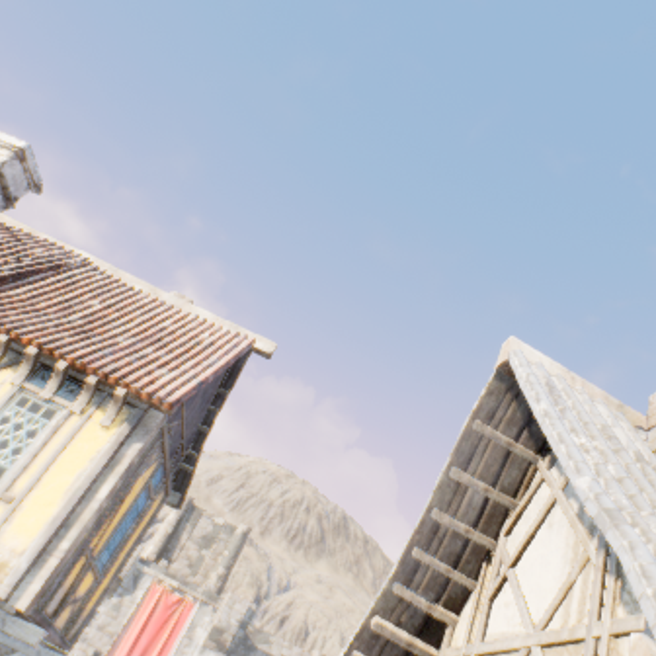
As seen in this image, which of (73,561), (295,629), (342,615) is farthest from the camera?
(342,615)

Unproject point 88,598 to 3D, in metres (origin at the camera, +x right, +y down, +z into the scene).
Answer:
(-3.84, 4.45, 12.35)

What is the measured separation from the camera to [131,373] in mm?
11094

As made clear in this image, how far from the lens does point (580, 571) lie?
4.76 m

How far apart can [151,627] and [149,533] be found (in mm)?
46139

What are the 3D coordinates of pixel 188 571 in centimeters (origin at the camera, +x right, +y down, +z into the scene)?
(-889, 1637, 4888)

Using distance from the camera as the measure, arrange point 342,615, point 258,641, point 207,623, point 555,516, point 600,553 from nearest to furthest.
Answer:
point 600,553 < point 555,516 < point 207,623 < point 258,641 < point 342,615

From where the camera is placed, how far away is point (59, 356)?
35.5 ft

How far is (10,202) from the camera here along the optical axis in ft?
53.0

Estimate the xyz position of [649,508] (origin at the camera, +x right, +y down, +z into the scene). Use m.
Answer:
(2.10, 1.16, 3.95)

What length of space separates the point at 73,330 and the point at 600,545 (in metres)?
9.83

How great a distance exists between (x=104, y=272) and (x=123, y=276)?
39 cm

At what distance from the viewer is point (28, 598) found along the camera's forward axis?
9622mm

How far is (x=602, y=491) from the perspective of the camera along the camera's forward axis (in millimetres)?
3733

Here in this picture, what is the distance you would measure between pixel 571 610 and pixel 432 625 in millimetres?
2007

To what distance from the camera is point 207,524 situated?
50.5 metres

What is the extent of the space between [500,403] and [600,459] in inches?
72.4

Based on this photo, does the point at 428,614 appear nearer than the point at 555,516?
No

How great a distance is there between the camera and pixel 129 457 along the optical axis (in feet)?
35.1

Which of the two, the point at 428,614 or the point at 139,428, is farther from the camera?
the point at 139,428

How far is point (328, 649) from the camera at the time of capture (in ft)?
251

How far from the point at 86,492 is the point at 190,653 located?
35.9 meters

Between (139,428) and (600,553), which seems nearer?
(600,553)
